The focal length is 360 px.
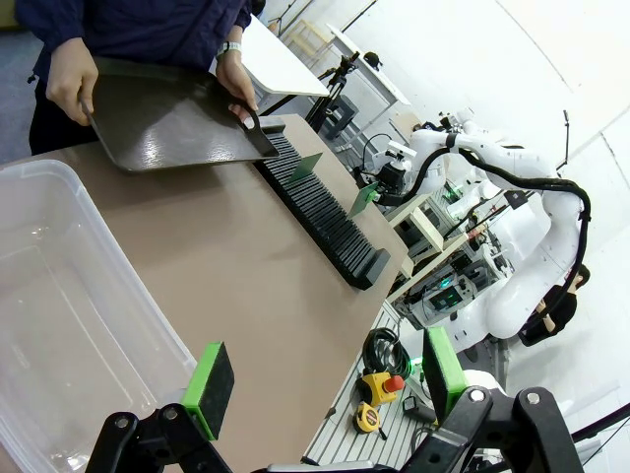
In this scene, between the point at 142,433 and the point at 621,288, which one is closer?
the point at 142,433

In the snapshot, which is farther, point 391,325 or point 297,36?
point 297,36

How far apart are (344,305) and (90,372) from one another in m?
0.521

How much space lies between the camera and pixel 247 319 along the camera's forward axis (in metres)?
0.543

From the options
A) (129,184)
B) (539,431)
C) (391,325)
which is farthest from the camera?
(391,325)

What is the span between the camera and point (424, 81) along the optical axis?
9.951ft

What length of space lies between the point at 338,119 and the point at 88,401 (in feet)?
9.469

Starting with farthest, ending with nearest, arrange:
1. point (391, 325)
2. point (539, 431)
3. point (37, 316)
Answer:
1. point (391, 325)
2. point (37, 316)
3. point (539, 431)

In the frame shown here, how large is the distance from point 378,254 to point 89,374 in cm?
72.4

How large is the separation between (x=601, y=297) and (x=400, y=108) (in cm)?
265.7

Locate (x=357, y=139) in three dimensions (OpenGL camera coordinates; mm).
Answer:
(399, 950, -3210)

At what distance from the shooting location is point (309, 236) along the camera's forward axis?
0.795m

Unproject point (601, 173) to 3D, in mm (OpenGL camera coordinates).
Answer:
(2800, 661, -2632)

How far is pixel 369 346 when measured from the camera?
90.1cm

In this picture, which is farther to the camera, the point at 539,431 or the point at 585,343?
the point at 585,343

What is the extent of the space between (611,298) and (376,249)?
299.1 cm

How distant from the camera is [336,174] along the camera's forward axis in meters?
1.083

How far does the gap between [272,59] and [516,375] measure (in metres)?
3.456

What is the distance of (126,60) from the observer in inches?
21.46

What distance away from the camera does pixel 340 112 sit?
286.2 cm

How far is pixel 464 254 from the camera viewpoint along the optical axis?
270.6 centimetres

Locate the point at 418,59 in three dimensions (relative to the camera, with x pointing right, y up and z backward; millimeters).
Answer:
(983, 1720, -2979)

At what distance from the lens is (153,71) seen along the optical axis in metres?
0.604
